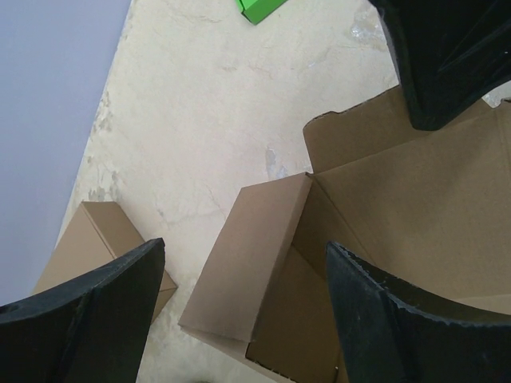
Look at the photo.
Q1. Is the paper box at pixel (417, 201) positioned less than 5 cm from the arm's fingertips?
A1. No

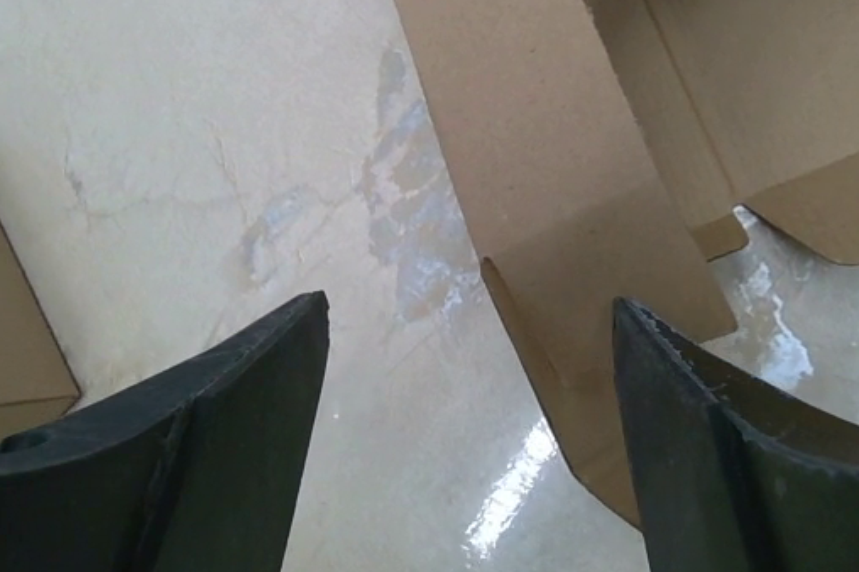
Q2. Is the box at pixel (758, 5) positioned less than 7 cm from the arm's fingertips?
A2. No

